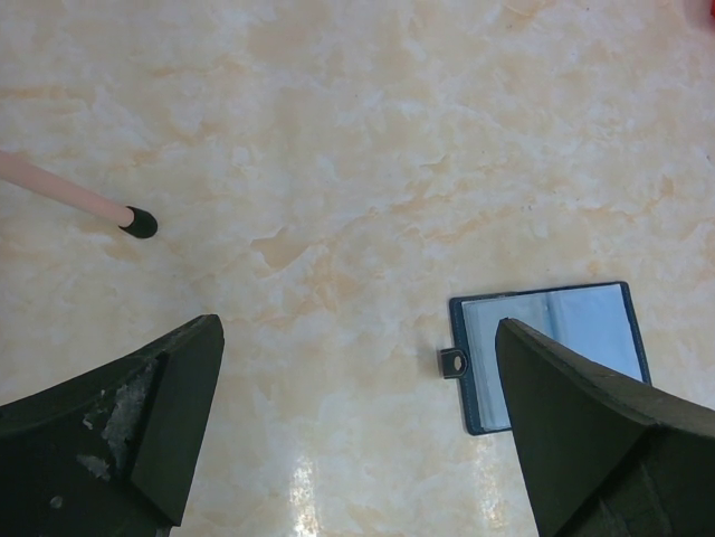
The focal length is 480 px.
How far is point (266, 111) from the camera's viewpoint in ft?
1.26

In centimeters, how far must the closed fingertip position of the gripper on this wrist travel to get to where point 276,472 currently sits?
23.0

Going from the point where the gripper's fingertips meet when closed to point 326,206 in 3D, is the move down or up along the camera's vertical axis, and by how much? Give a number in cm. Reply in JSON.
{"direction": "up", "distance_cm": 6.8}

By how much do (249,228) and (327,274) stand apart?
6.9cm

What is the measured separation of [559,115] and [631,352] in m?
0.21

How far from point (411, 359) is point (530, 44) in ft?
1.00

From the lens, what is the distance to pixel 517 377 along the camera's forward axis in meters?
0.13

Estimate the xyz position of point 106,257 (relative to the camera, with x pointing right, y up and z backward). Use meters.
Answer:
(-0.181, 0.008, -0.345)

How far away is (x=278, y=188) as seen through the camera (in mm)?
375

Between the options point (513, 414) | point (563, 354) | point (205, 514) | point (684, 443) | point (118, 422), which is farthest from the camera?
point (205, 514)

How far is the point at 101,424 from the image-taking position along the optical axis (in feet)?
0.26

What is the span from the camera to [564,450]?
0.10 m

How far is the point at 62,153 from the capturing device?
35.4 cm

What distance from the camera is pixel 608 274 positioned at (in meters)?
0.41

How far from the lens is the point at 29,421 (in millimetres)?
70

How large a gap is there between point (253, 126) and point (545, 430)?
335 millimetres

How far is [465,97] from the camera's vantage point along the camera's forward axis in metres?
0.42

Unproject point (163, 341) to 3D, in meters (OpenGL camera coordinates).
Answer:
(-0.048, -0.018, -0.118)

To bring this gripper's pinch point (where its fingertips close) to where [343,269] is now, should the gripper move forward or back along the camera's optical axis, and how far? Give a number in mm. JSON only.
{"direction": "forward", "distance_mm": 222}

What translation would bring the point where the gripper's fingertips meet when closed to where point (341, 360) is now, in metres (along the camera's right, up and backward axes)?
(-0.011, -0.049, -0.208)

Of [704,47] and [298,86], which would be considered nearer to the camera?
[298,86]

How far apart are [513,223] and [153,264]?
285mm

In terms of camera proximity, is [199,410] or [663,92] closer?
[199,410]

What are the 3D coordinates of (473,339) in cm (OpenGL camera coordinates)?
(8.9, -5.4, -37.1)

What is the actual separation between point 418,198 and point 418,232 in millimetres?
28

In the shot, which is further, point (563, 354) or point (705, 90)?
point (705, 90)

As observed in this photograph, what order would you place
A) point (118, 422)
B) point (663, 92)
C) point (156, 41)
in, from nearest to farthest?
point (118, 422) → point (156, 41) → point (663, 92)
